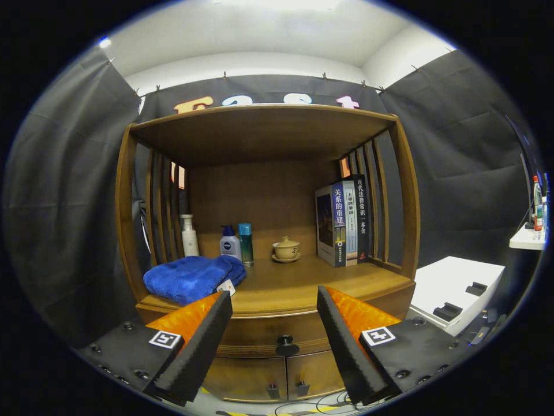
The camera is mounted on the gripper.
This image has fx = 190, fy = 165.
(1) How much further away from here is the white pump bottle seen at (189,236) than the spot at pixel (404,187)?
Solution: 19.4 centimetres.
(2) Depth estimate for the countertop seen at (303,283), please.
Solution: 38.5 centimetres.
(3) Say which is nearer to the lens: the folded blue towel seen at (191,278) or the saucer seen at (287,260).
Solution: The folded blue towel.
